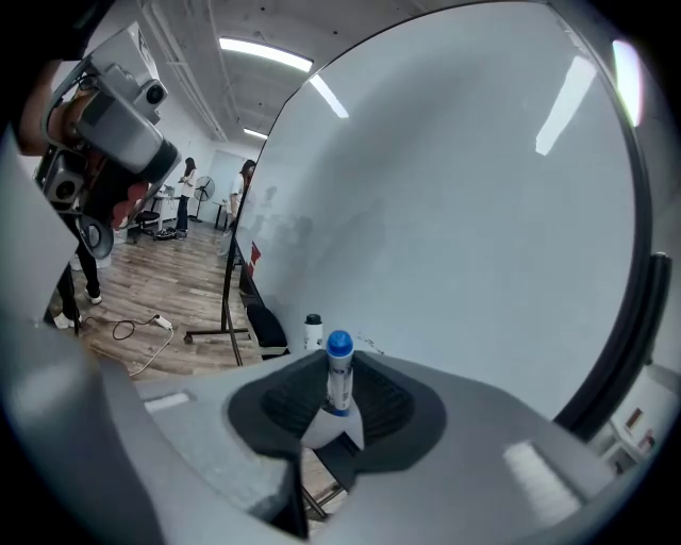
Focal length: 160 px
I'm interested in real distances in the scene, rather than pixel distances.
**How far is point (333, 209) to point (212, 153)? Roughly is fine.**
572 cm

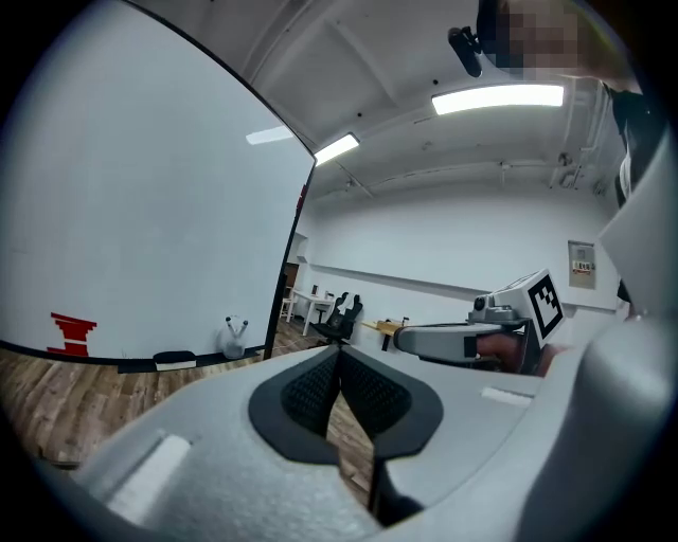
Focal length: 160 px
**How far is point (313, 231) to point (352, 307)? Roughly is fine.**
246 cm

